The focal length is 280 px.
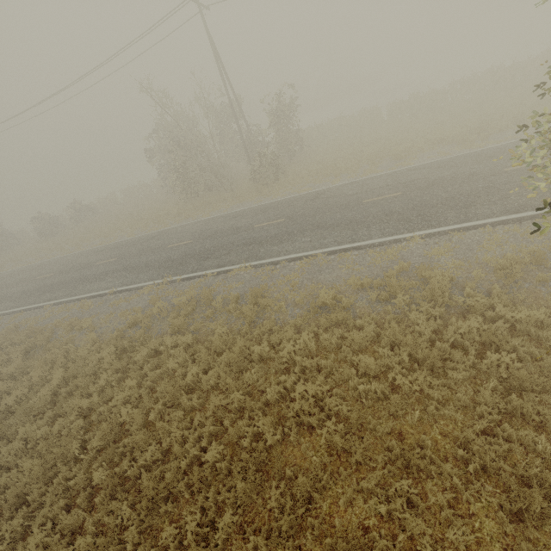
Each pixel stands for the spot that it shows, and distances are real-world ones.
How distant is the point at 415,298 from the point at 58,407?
11.9 m

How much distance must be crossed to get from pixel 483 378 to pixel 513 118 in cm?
1808

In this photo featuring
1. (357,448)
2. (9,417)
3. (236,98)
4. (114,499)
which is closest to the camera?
(357,448)

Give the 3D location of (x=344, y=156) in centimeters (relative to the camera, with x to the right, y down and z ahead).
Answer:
(533, -918, 2120)

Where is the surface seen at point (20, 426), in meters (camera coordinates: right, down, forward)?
(-7.88, 4.66, 8.50)

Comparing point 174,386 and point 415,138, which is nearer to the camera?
point 174,386

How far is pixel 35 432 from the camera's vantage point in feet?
27.6

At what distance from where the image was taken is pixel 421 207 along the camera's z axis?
1160cm

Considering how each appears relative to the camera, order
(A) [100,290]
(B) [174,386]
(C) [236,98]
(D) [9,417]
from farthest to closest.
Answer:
1. (C) [236,98]
2. (A) [100,290]
3. (D) [9,417]
4. (B) [174,386]

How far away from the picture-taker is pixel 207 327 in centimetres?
1016

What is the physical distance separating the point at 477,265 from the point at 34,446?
47.2 ft

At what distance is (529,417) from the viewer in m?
5.07

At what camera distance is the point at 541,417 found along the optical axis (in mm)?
4910

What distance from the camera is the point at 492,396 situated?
5473mm

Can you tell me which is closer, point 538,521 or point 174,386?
point 538,521

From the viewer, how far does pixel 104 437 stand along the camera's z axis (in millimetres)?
7379

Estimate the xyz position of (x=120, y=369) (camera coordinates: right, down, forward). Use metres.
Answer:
(-5.47, 3.32, 9.70)

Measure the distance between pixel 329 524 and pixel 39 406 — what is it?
9785 mm

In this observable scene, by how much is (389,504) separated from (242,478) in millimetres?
2875

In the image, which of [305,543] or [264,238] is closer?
[305,543]
